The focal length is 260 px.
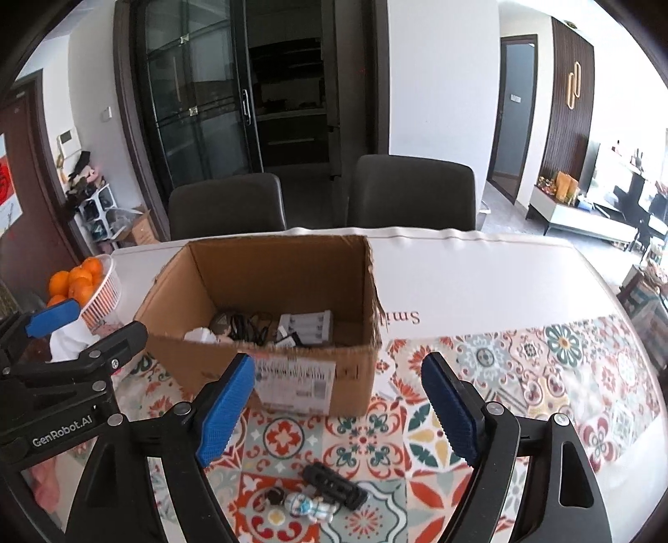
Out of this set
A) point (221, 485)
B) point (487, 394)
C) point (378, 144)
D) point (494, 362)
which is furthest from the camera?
point (378, 144)

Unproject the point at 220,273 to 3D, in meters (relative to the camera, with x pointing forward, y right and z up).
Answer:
(0.324, -0.159, 0.019)

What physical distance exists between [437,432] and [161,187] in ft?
6.381

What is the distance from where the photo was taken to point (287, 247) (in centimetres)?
29.0

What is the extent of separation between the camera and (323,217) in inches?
80.88

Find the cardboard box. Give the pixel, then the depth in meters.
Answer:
[266,292], 0.341 meters

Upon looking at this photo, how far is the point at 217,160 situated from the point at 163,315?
143.7 cm

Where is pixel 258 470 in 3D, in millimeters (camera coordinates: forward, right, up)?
(231, -91, -209)

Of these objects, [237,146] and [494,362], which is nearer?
[494,362]

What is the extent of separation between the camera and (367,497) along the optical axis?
0.680ft

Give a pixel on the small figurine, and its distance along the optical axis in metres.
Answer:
(311, 506), 0.186 metres

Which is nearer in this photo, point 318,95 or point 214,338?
point 214,338

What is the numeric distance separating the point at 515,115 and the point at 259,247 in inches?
157.82

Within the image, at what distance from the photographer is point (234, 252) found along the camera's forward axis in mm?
300

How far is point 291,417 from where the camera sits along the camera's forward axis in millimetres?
282

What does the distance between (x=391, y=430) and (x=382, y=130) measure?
4.199 feet

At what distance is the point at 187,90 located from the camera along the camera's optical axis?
957mm

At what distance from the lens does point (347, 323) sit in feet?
1.212

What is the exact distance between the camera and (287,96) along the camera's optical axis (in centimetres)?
258.7
